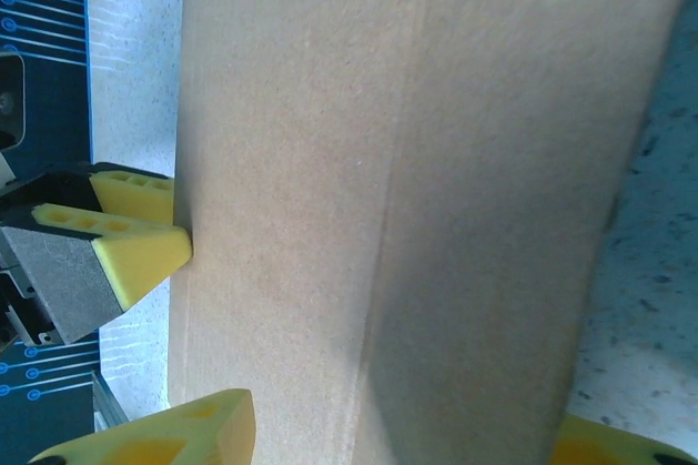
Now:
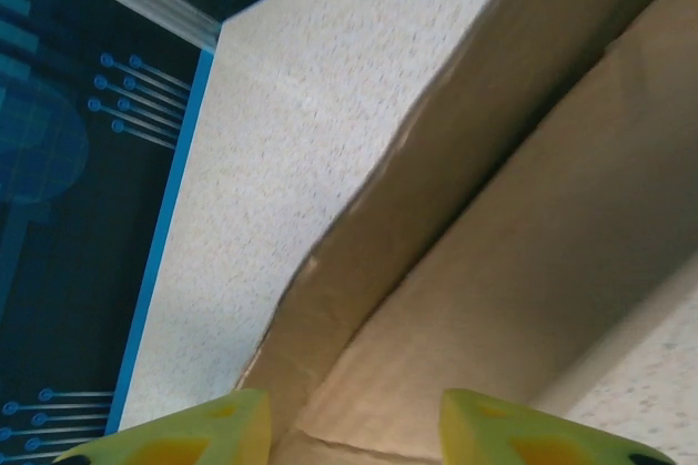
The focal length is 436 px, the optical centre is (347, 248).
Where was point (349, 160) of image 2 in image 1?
[174, 18]
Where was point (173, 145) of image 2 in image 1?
[84, 61]
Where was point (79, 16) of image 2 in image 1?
out of view
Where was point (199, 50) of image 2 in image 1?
out of view
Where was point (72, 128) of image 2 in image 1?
out of view
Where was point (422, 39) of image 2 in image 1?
out of view
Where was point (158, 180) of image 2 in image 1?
[78, 103]
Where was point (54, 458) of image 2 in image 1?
[58, 383]
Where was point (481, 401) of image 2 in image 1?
on the gripper
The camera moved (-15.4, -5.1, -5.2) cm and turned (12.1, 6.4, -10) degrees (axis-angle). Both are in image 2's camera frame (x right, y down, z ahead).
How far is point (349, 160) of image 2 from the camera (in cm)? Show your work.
Match in image 1: (174, 18)
Lens distortion: small
Corrected for the turn = (174, 18) rotated by (-12.1, -6.4, 10) degrees = (168, 89)
Disparity in x = 168 - 349 = -181 px
Pixels from centre = 168 - 347 = -179 px
Depth = (focal length * move right - pixels from centre * move ahead) / disparity = (436 * (-15.4) - (-179) * (-5.2)) / (-181) = (-6714.4 - 930.8) / (-181) = -7645.2 / (-181) = 42.2 cm
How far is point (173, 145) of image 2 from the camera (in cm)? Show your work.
Match in image 1: (84, 61)
Lens distortion: small
Corrected for the turn = (84, 61) rotated by (-12.1, -6.4, 10) degrees = (66, 108)
Disparity in x = 66 - 173 = -107 px
Pixels from centre = 66 - 347 = -281 px
Depth = (focal length * move right - pixels from centre * move ahead) / disparity = (436 * (-15.4) - (-281) * (-5.2)) / (-107) = (-6714.4 - 1461.2) / (-107) = -8175.6 / (-107) = 76.4 cm
